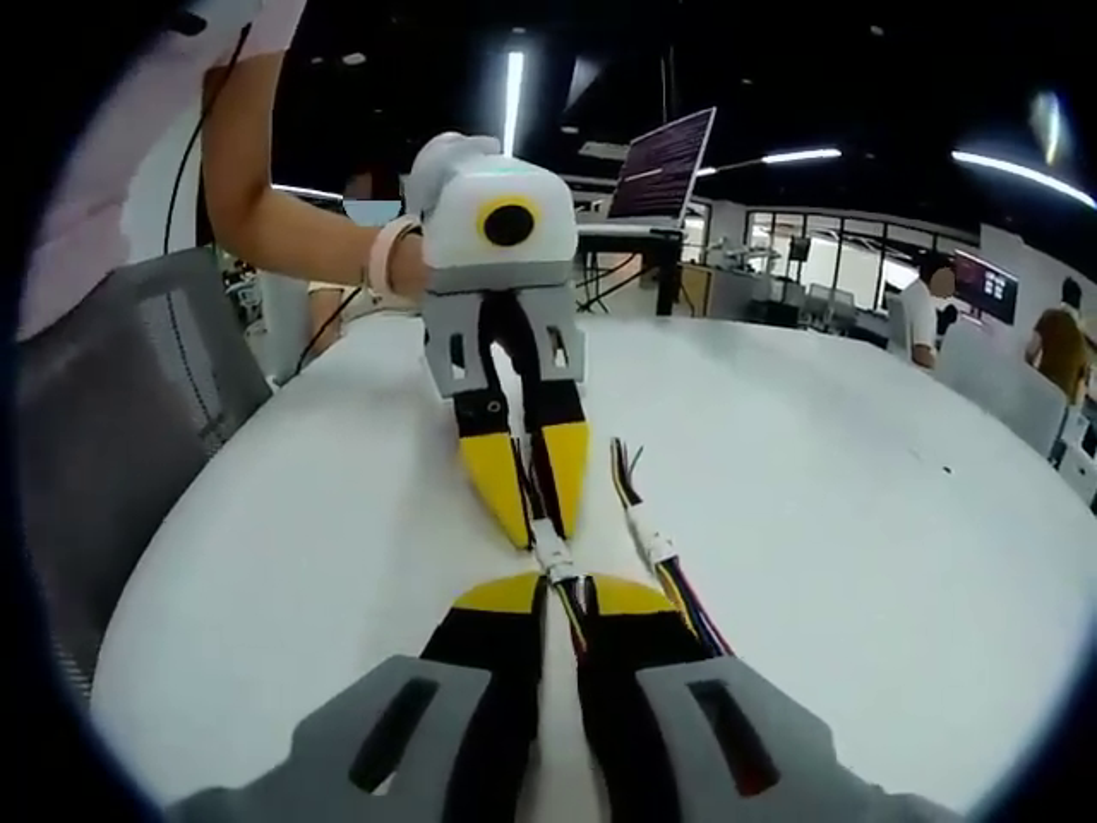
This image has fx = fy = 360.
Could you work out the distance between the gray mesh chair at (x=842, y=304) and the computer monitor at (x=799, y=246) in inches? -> 46.2 in
